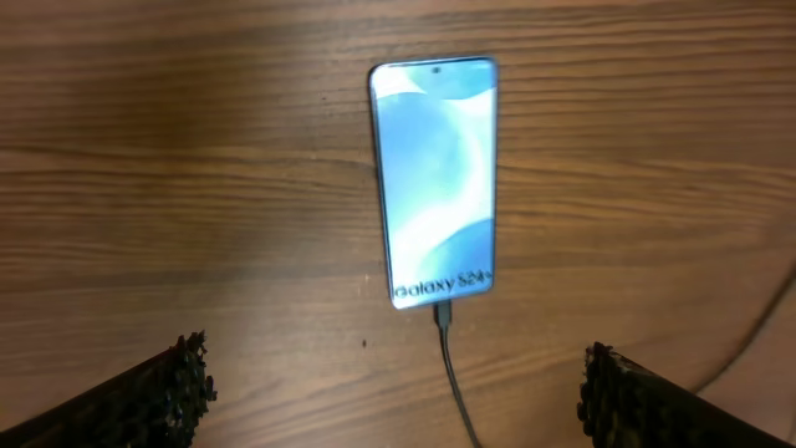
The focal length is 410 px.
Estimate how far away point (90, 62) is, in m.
0.19
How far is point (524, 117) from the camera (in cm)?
26.1
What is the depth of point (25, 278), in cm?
22.0
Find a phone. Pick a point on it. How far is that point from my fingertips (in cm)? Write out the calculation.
Where the fingertips would meet: at (394, 367), depth ≈ 9.5 cm
Phone: at (432, 95), depth ≈ 23.2 cm
Ahead = object depth − fingertip depth = 23.2 − 9.5 = 13.7 cm
Right of the fingertips ≈ 2.0 cm
Down from the fingertips ≈ -10.8 cm
Total distance = √(ahead² + right² + down²) = √(13.7² + 2.0² + (-10.8)²) = 17.6 cm
